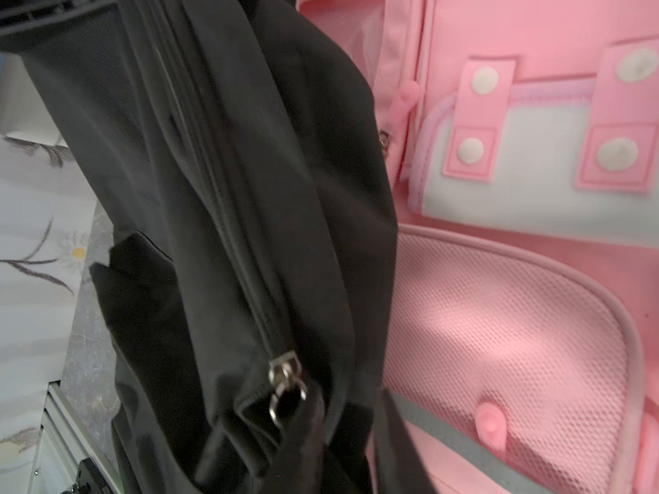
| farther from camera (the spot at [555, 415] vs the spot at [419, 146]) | The spot at [419, 146] |
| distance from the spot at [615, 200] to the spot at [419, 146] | 87 millimeters |
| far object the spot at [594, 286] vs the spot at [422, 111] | The spot at [422, 111] |
